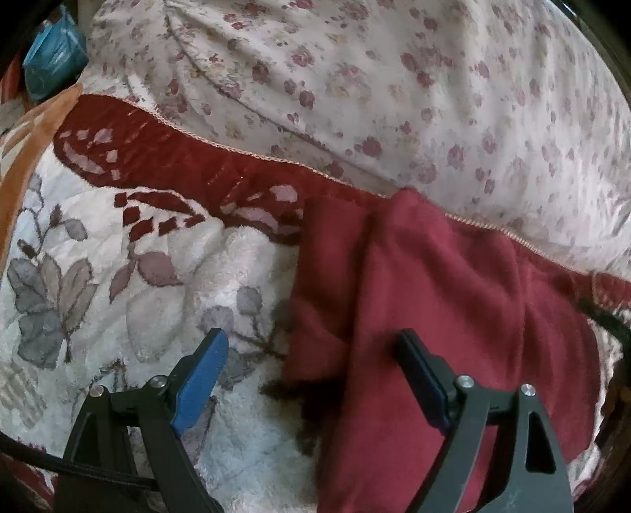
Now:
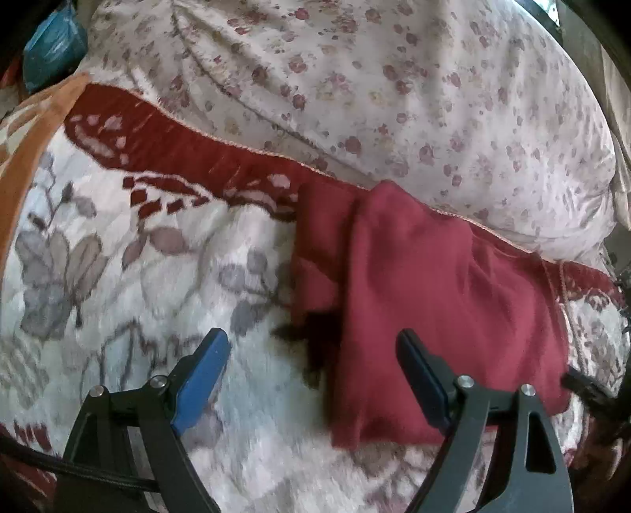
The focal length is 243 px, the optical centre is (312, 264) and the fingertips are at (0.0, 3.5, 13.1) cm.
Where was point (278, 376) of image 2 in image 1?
[267, 439]
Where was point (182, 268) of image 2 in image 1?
[167, 304]
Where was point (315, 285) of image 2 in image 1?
[313, 340]
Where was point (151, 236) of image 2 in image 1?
[139, 263]
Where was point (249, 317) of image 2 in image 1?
[238, 368]
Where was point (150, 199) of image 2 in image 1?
[143, 217]
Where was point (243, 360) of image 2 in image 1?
[229, 418]
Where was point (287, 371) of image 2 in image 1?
[278, 435]
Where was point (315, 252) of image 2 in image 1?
[317, 291]
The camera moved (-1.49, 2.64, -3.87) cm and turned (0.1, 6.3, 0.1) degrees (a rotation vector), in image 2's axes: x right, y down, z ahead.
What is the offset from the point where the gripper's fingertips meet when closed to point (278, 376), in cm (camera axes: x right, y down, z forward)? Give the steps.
In image 1: (267, 439)
Lens distortion: too large to triangulate
Depth ~ 14.4 cm
Right of the camera ~ -2.2 cm
Down from the camera ~ 7.2 cm
From the fingertips = (right, down, depth) - fingertips = (-2.2, 7.2, 14.4) - (0.0, 3.5, 13.1) = (-2.2, 3.7, 1.3) cm
Between the fingers? no
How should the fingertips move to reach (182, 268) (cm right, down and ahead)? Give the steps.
In image 1: (167, 304)
Lens distortion: too large to triangulate
Depth ~ 17.8 cm
Right of the camera ~ -10.6 cm
Down from the camera ~ 0.3 cm
From the fingertips = (right, down, depth) - fingertips = (-10.6, 0.3, 17.8) - (0.0, 3.5, 13.1) = (-10.6, -3.2, 4.7) cm
Between the fingers? no
